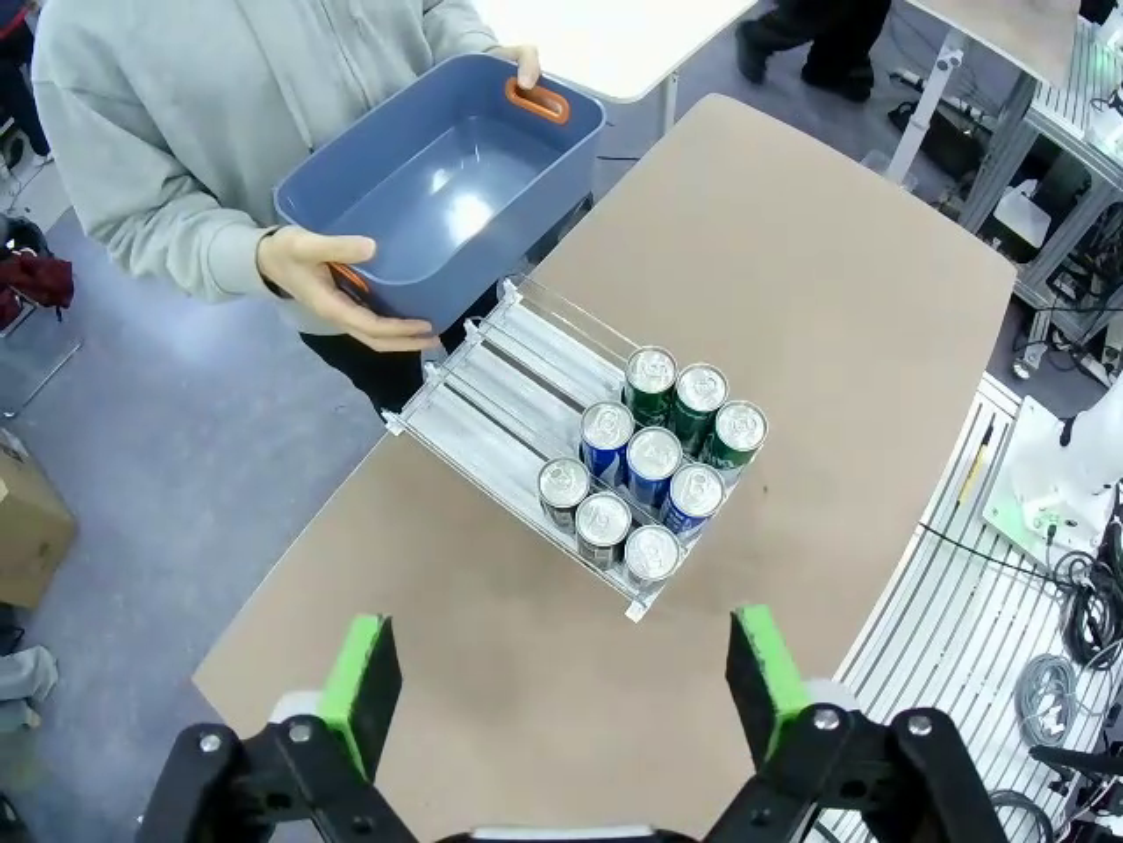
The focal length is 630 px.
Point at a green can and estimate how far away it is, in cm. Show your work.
Location: (699, 387)
Edge pixels: (674, 396), (714, 416)
Apparent span = √((714 − 674)² + (416 − 396)²) = 45 px
Physical span ≈ 4.2 cm
Depth = focal length × physical span ÷ apparent span = 630 × 4.2 ÷ 45 = 58.8 cm
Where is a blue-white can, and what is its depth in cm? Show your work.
Location: (606, 422)
Edge pixels: (581, 444), (627, 444)
Apparent span = 627 − 581 = 46 px
Physical span ≈ 4.3 cm
Depth = focal length × physical span ÷ apparent span = 630 × 4.3 ÷ 46 = 58.9 cm
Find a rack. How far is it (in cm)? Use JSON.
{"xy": [497, 411], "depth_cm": 75.4}
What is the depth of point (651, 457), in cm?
58.0
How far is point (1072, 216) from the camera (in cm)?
135.8
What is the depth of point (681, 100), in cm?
219.0
